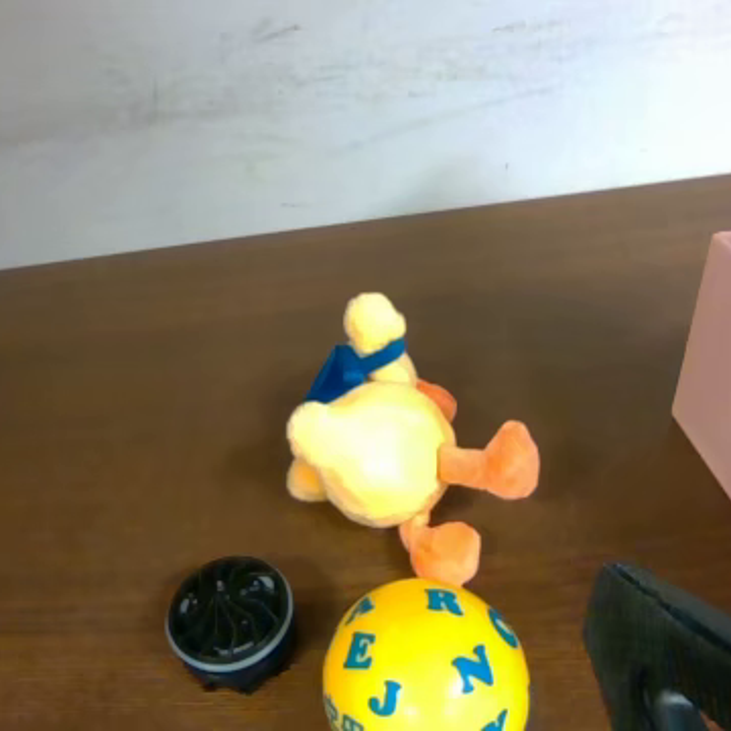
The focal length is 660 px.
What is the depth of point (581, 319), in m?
0.430
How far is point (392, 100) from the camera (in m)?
0.554
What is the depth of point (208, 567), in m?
0.281
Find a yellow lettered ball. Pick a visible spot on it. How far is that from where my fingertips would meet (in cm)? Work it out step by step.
Where the fingertips would meet: at (274, 600), depth ≈ 9.5 cm
Yellow lettered ball: at (425, 662), depth ≈ 20.6 cm
Ahead = object depth - fingertip depth = 20.6 - 9.5 = 11.1 cm
Right of the fingertips ≈ 4.6 cm
Down from the fingertips ≈ 5.9 cm
Total distance = √(ahead² + right² + down²) = √(11.1² + 4.6² + 5.9²) = 13.4 cm
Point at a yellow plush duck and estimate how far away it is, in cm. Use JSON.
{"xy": [380, 459], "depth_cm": 28.5}
